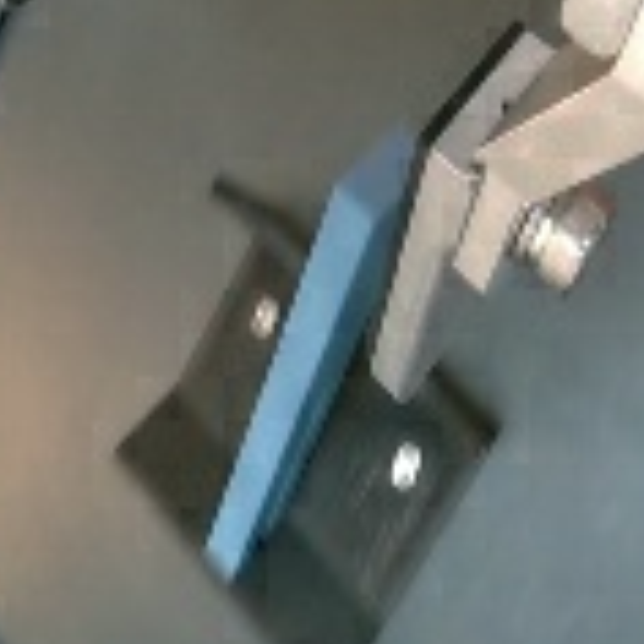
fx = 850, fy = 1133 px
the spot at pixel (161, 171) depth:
40.1 cm.
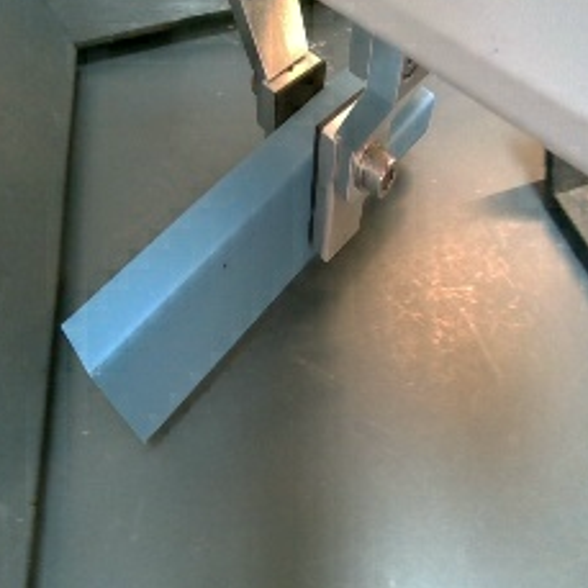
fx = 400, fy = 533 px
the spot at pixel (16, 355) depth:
13.2 cm.
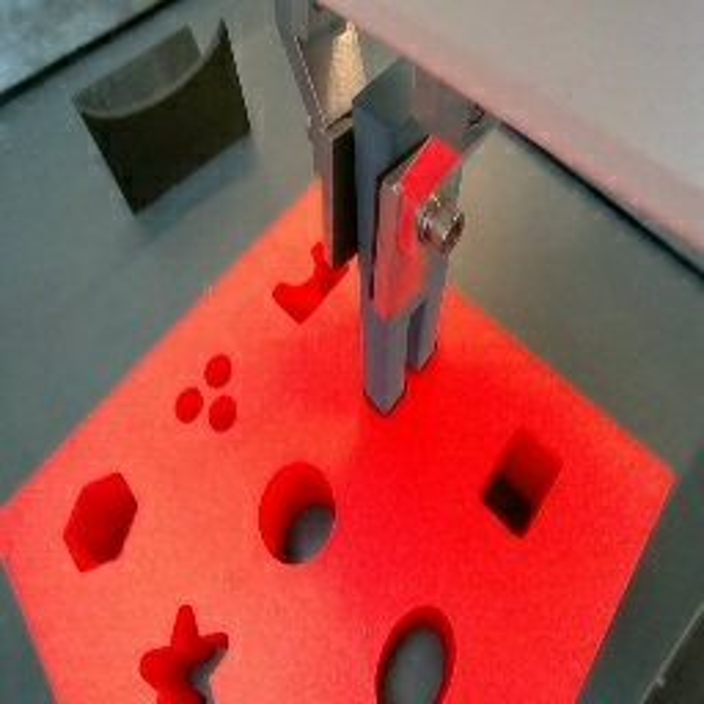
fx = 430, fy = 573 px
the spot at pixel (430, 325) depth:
19.8 cm.
